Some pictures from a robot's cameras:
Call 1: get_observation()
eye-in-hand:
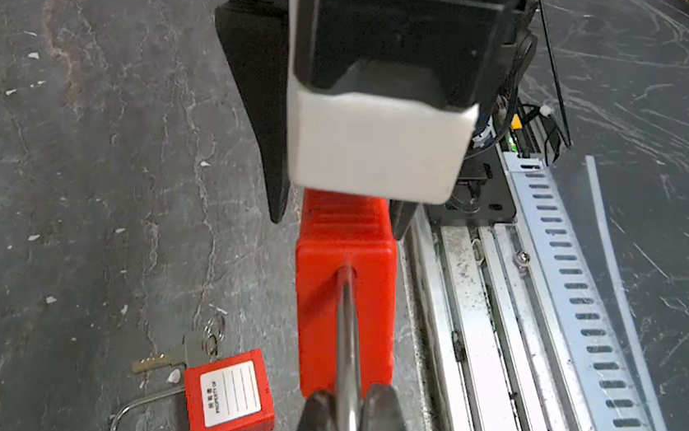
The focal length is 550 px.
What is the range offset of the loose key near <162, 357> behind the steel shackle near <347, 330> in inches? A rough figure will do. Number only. 10
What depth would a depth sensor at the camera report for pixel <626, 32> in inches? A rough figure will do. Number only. 24
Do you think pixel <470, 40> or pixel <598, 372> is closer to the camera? pixel <470, 40>
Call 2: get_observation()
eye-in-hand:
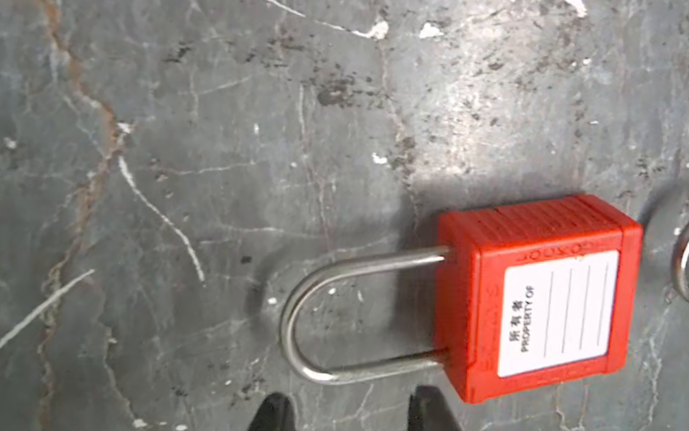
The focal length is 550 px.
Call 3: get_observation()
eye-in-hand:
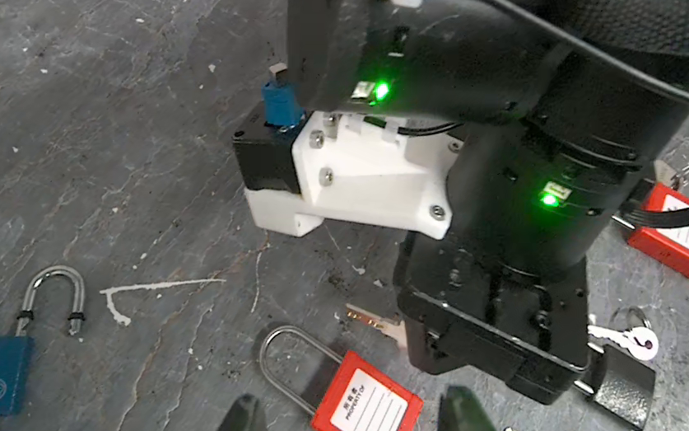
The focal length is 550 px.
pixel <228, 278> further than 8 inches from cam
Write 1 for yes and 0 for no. 1
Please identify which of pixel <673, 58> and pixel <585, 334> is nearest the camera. pixel <673, 58>
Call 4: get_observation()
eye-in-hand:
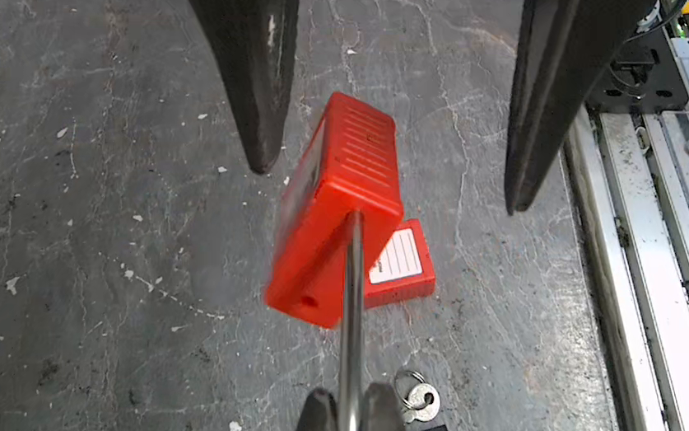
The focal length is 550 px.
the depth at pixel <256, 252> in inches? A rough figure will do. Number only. 14
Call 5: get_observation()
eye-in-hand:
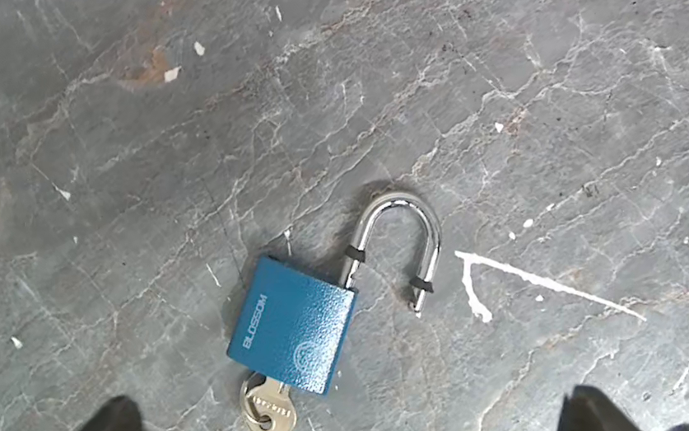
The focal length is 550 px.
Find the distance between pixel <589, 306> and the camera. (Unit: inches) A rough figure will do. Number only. 8
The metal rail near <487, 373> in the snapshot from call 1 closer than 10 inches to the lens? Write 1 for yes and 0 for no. 0
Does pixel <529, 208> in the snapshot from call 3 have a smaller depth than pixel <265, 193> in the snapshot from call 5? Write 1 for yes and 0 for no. 1
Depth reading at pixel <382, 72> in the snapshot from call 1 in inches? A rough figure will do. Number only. 3
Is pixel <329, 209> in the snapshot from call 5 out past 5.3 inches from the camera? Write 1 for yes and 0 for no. 1
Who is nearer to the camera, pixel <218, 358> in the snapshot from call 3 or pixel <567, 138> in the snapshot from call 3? pixel <567, 138> in the snapshot from call 3
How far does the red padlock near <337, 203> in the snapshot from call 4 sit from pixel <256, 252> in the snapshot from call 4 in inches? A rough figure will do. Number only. 9
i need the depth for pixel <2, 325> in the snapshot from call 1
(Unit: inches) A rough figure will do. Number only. 14
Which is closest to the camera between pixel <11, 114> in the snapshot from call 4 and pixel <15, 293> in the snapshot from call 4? pixel <15, 293> in the snapshot from call 4
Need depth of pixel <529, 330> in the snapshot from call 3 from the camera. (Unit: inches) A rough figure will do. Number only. 8
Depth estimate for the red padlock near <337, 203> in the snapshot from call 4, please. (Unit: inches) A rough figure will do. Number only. 5
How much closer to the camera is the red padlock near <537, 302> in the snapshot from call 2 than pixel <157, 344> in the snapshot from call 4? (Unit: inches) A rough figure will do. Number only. 8
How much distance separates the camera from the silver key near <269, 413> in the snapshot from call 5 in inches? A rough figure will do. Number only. 8
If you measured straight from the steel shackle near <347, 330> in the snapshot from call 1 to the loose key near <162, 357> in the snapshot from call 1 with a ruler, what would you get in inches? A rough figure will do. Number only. 11
